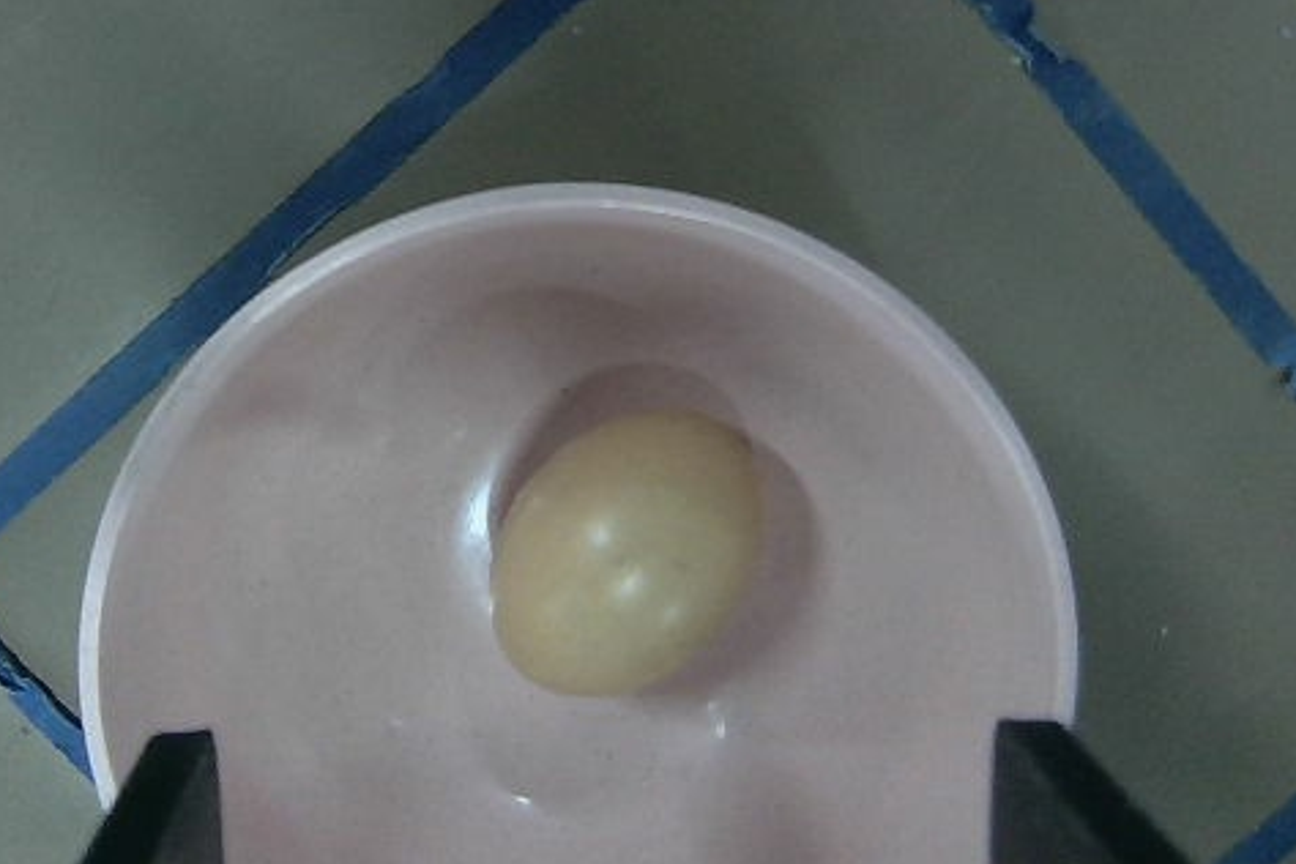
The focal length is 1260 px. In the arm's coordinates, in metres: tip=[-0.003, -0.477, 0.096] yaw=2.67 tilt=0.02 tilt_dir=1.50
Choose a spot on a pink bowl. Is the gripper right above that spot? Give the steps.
Pink bowl: at (285, 600)
Going straight down, the gripper lands at: (565, 591)
Gap right in the picture ≈ -0.051 m
Gap up in the picture ≈ -0.006 m
Picture right, in the arm's axes = (cos(yaw), sin(yaw)) = (cos(2.67), sin(2.67)) = (-0.891, 0.454)
Picture up, in the arm's axes = (-sin(yaw), cos(yaw)) = (-0.454, -0.891)
Move = gap right × picture right + gap up × picture up = -0.051 × (-0.891, 0.454) + (-0.006) × (-0.454, -0.891) = (0.048, -0.018) m
Goal = tip + move = (-0.003, -0.477) + (0.048, -0.018) = (0.045, -0.495) m
Length of the move = √(0.048² + (-0.018)²) = 0.051 m
Lined up (within 0.02 m)? 0.051 ≥ 0.02, so no
